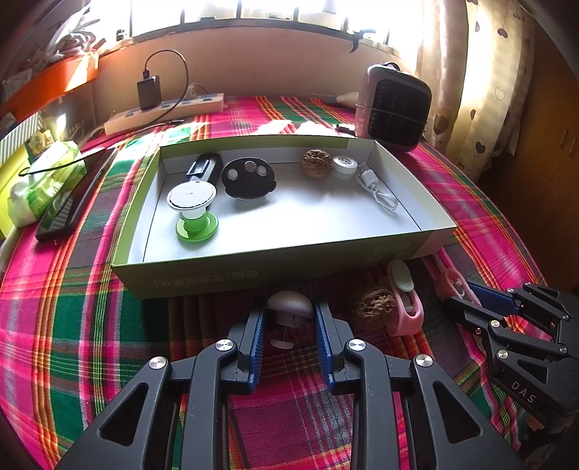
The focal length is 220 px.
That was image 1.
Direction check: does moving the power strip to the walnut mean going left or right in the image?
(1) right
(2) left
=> 1
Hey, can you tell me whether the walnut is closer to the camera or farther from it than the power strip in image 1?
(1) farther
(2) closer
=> 2
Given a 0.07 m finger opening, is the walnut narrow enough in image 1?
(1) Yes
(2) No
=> 1
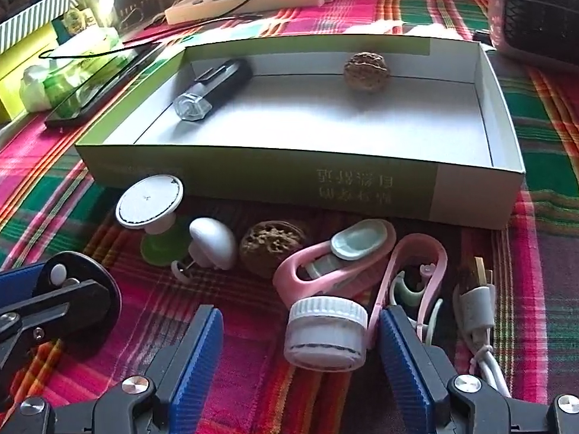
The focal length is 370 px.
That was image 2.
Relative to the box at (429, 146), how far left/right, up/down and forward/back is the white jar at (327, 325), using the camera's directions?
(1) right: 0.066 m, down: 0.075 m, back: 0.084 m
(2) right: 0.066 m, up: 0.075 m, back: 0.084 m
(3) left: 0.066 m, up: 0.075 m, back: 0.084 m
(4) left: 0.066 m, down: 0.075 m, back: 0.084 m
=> 4
